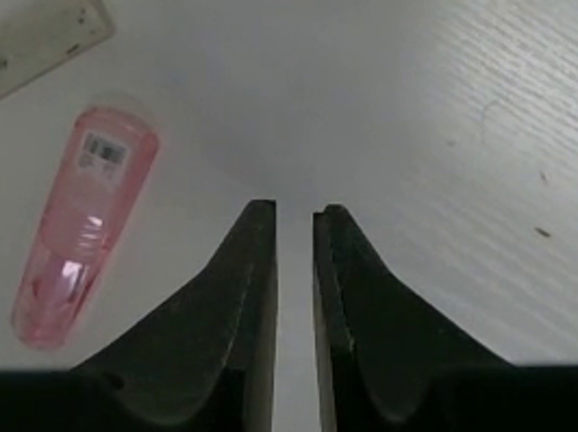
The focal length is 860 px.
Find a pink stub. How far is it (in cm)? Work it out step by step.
Pixel: (111, 146)
Edges: (30, 343), (127, 111)
Size in pixels = √((127 − 30)² + (343 − 111)²) = 251 px
True size ≈ 8.7 cm
Depth = focal length × true size ÷ size in pixels = 860 × 8.7 ÷ 251 = 29.8 cm
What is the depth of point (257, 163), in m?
0.28
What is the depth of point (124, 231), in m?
0.28
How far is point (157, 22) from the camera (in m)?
0.28
